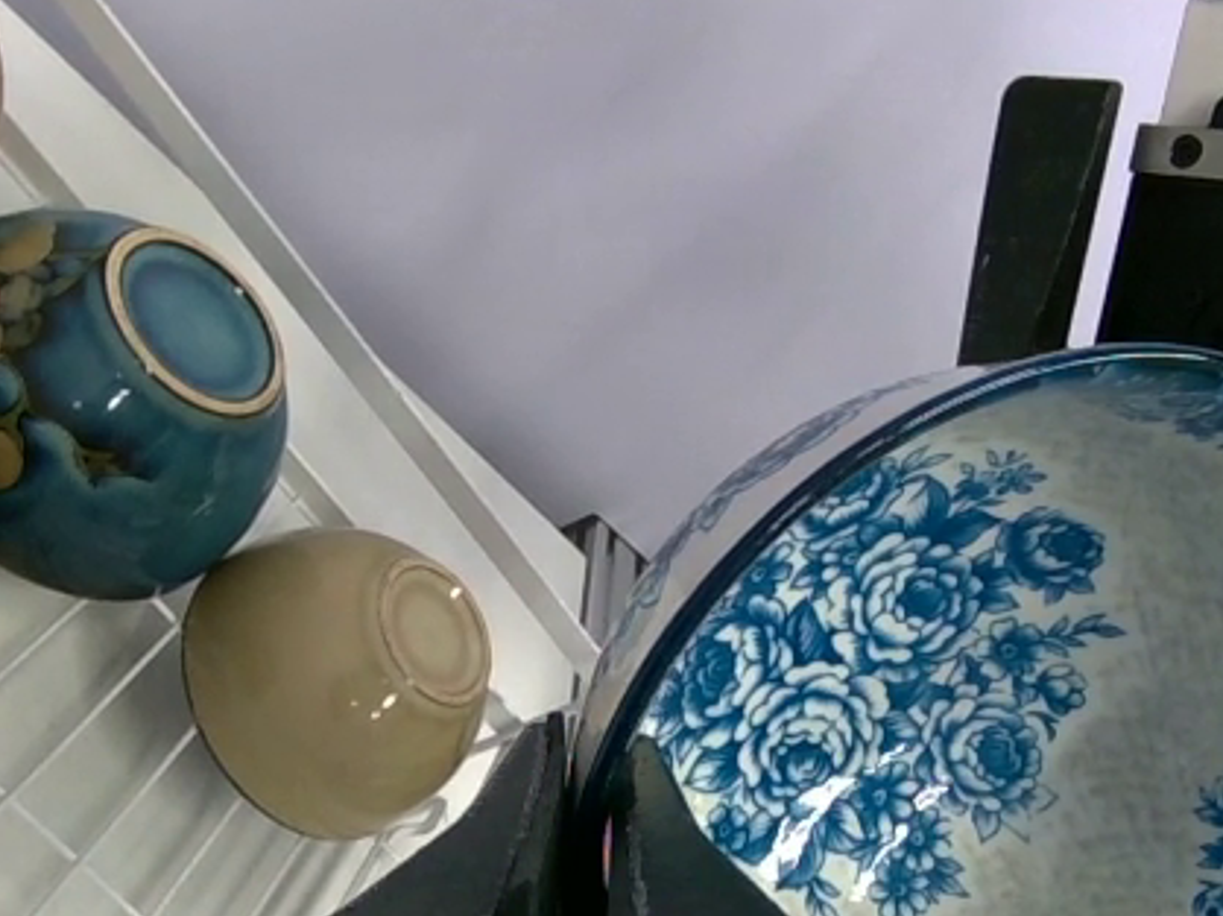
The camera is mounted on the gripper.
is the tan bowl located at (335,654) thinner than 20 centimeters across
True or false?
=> True
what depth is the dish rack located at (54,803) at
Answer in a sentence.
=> Judging by eye, the dish rack located at (54,803) is 36.0 centimeters from the camera.
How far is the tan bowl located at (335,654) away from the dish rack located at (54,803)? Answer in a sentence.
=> As the crow flies, the tan bowl located at (335,654) to the dish rack located at (54,803) is 10.1 centimeters.
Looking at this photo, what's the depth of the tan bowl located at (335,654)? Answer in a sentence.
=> From the viewpoint of this photo, the tan bowl located at (335,654) is 35.9 centimeters away.
